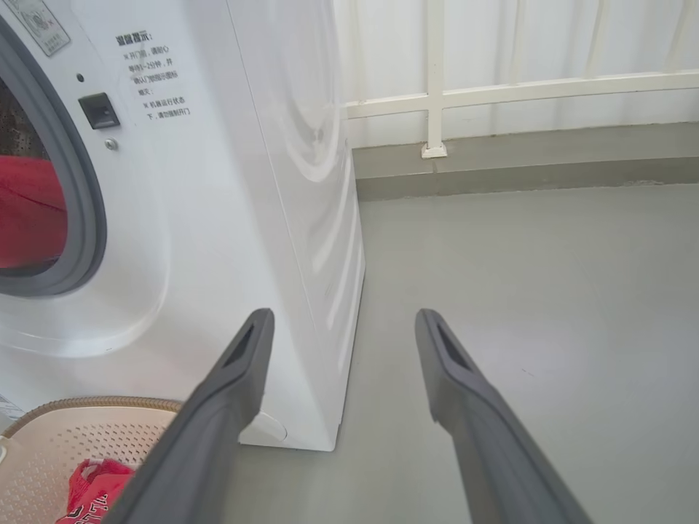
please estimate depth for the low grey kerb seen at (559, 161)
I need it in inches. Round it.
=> 41 inches
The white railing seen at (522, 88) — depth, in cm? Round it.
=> 109 centimetres
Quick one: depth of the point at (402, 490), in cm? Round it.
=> 46 centimetres
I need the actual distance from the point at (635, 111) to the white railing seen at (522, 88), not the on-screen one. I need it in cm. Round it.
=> 43 centimetres
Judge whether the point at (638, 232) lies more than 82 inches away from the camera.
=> no
